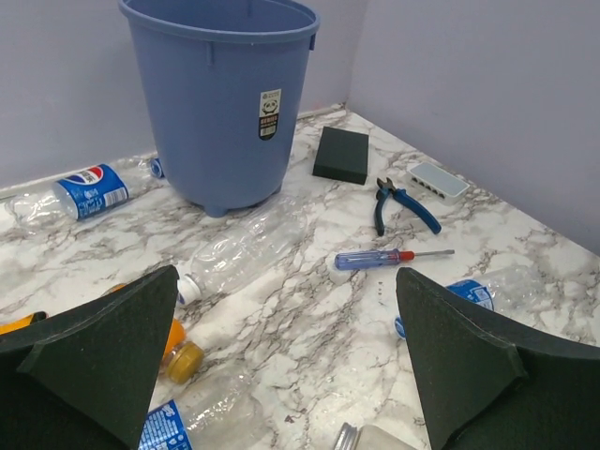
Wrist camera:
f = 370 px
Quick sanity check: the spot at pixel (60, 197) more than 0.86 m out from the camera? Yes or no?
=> No.
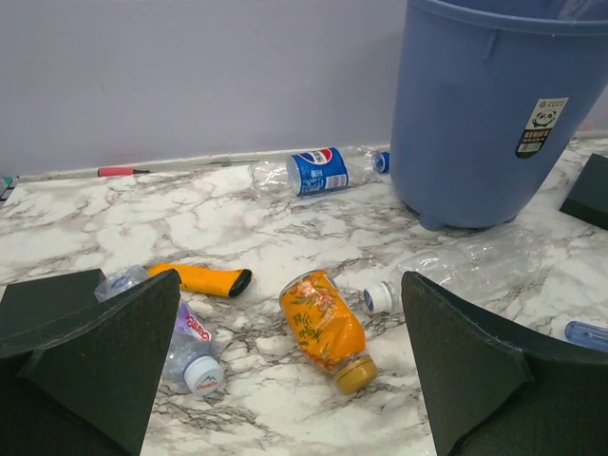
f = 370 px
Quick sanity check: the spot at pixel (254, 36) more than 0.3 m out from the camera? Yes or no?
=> Yes.
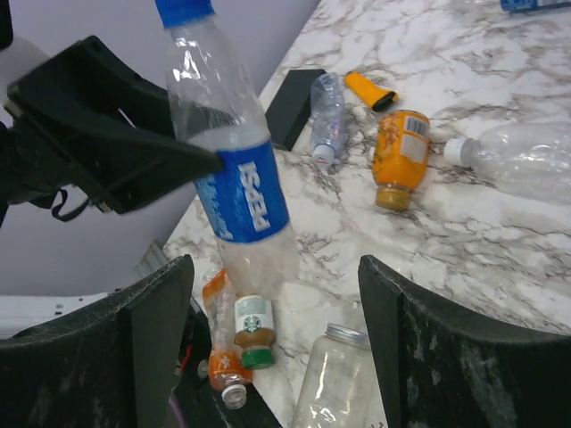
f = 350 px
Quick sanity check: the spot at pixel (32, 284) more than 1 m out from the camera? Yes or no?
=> No.
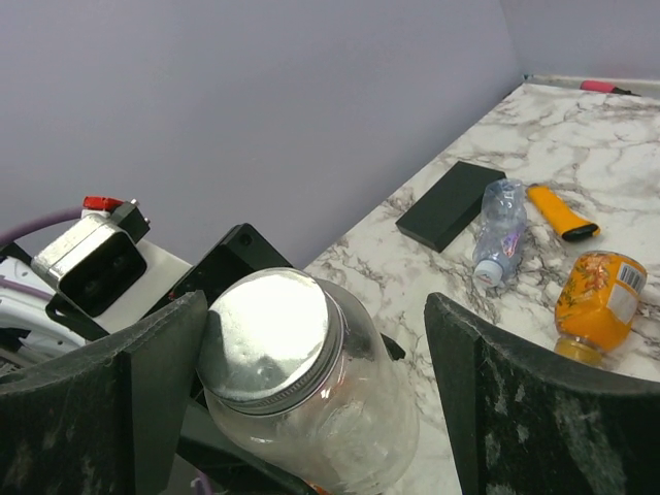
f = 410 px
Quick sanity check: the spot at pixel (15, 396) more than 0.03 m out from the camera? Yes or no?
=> Yes.
